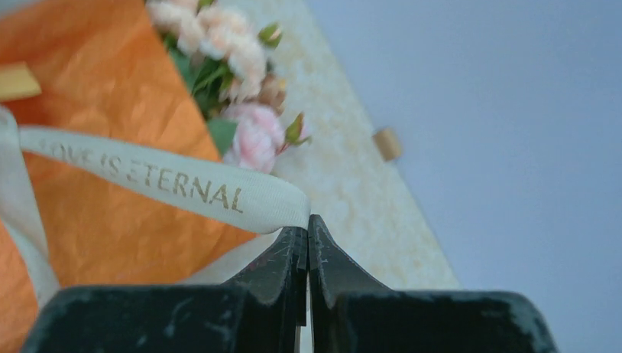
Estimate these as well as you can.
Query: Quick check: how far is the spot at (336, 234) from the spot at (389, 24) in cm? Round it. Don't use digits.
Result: thirty-two centimetres
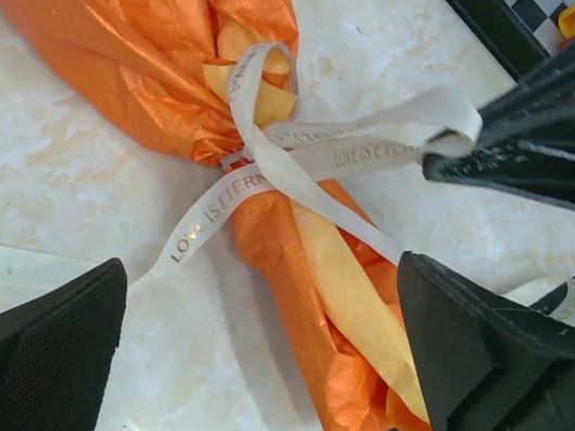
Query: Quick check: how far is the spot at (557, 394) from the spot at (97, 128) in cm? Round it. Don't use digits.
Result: thirty-three centimetres
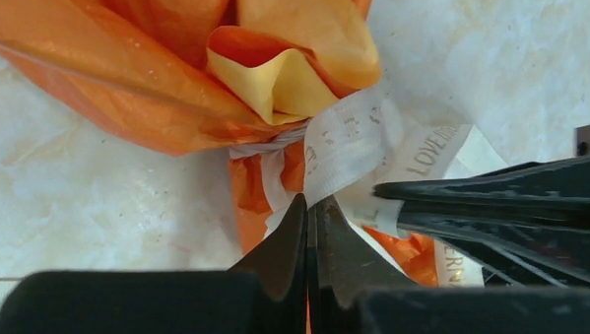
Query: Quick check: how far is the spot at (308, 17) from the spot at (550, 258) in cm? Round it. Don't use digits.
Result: eleven centimetres
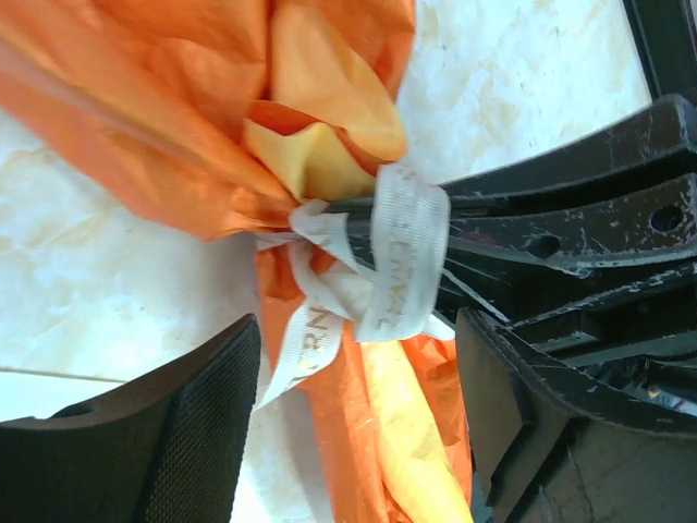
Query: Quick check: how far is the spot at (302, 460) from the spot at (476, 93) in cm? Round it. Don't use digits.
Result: twenty-five centimetres
